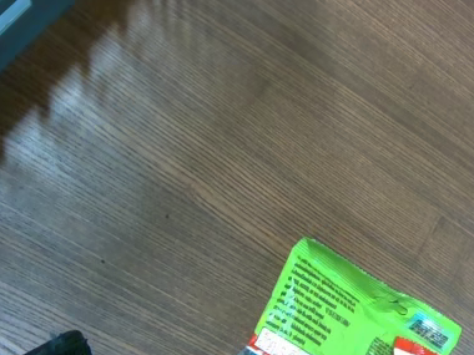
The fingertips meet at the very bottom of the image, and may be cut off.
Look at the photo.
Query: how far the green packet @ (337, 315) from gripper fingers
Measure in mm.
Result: roughly 163 mm
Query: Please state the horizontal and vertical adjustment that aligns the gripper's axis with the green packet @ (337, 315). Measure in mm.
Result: 27 mm right, 99 mm down
